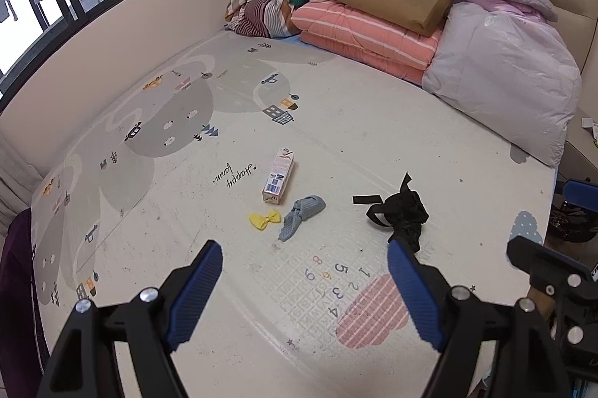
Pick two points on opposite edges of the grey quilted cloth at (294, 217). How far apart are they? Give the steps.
True span ~ 10.5 cm
Opposite edges: (280, 229), (319, 196)
Apparent span = sqrt((319 - 280)**2 + (229 - 196)**2) = 51 px
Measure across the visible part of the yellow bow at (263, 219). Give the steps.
True span ~ 6.7 cm
Opposite edges: (250, 222), (281, 217)
Apparent span = sqrt((281 - 250)**2 + (222 - 217)**2) = 31 px
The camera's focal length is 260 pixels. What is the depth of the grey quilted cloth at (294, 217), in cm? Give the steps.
Depth = focal length * true span / apparent span = 260 * 10.5 / 51 = 53.5 cm
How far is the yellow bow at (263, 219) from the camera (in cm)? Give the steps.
Depth = focal length * true span / apparent span = 260 * 6.7 / 31 = 56.2 cm
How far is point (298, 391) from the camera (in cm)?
33.1
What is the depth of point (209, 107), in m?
0.802
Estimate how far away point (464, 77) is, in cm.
55.8
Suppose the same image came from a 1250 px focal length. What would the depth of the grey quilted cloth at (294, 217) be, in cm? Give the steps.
Depth = focal length * true span / apparent span = 1250 * 10.5 / 51 = 257.4 cm
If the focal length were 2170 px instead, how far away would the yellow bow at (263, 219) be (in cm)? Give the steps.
Depth = focal length * true span / apparent span = 2170 * 6.7 / 31 = 469.0 cm
